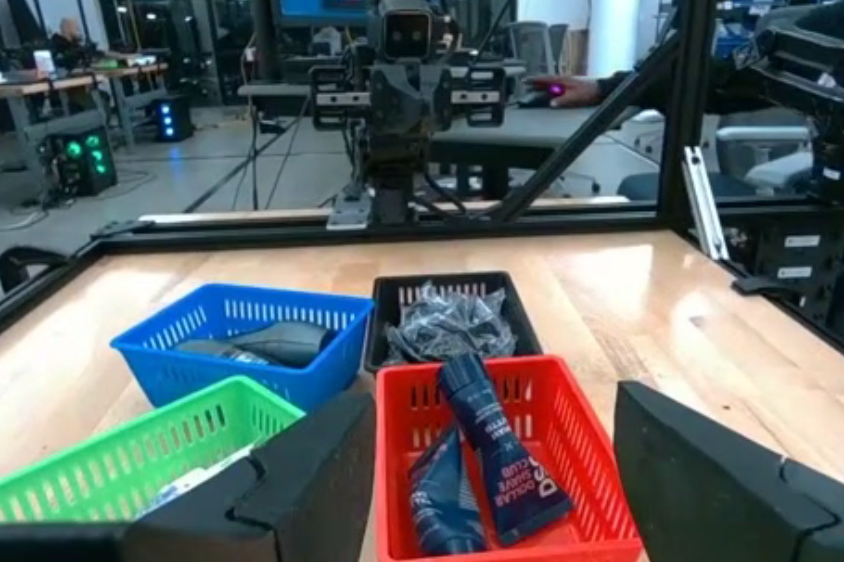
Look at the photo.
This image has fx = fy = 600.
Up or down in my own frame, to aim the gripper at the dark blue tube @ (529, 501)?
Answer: down
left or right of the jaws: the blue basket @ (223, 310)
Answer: left
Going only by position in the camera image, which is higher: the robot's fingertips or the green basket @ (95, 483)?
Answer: the robot's fingertips
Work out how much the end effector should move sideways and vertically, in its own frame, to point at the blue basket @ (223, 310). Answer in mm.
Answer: 189 millimeters left, 125 millimeters down
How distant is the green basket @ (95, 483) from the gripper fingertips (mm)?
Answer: approx. 278 millimeters
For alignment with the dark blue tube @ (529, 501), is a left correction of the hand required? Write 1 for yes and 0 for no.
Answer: 0
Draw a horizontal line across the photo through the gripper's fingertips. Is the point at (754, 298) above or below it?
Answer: above
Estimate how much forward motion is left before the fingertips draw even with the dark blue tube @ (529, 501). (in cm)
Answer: approx. 15.9 centimeters
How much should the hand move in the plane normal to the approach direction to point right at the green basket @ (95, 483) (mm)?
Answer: 185 millimeters left, 137 millimeters down
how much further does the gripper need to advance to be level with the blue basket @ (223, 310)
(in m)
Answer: approx. 0.367 meters
